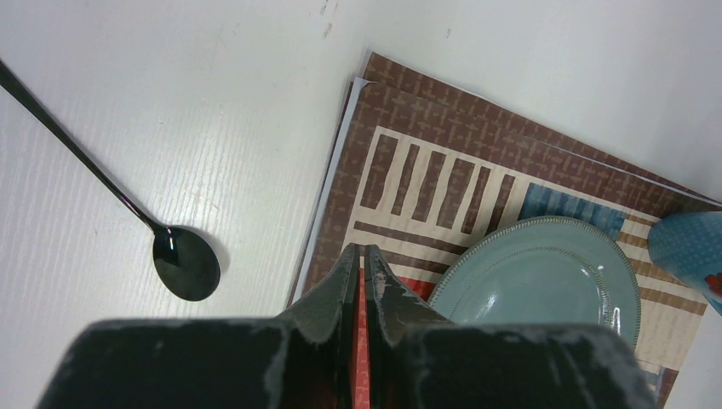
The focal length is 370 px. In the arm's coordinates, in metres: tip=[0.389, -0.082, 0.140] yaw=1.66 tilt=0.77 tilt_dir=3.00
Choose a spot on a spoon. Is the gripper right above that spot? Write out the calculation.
Spoon: pixel (184, 256)
Going straight down, the gripper lands at: (326, 207)
Offset right in the image ~ -0.096 m
Offset up in the image ~ -0.028 m
Image right, in the arm's axes = (cos(yaw), sin(yaw)) = (cos(1.66), sin(1.66)) = (-0.089, 0.996)
Image up, in the arm's axes = (-sin(yaw), cos(yaw)) = (-0.996, -0.089)
Move = offset right * image right + offset up * image up = -0.096 * (-0.089, 0.996) + (-0.028) * (-0.996, -0.089) = (0.036, -0.093) m
New position = tip + move = (0.389, -0.082) + (0.036, -0.093) = (0.425, -0.175) m
Length of the move = sqrt(0.036**2 + (-0.093)**2) = 0.100 m
Lined up (within 0.02 m)? 0.100 >= 0.02, so no
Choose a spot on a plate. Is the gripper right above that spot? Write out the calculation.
Plate: pixel (545, 273)
Going straight down, the gripper lands at: (326, 207)
Offset right in the image ~ 0.188 m
Offset up in the image ~ -0.064 m
Image right, in the arm's axes = (cos(yaw), sin(yaw)) = (cos(1.66), sin(1.66)) = (-0.089, 0.996)
Image up, in the arm's axes = (-sin(yaw), cos(yaw)) = (-0.996, -0.089)
Move = offset right * image right + offset up * image up = 0.188 * (-0.089, 0.996) + (-0.064) * (-0.996, -0.089) = (0.047, 0.193) m
New position = tip + move = (0.389, -0.082) + (0.047, 0.193) = (0.436, 0.111) m
Length of the move = sqrt(0.047**2 + 0.193**2) = 0.199 m
Lined up (within 0.02 m)? 0.199 >= 0.02, so no
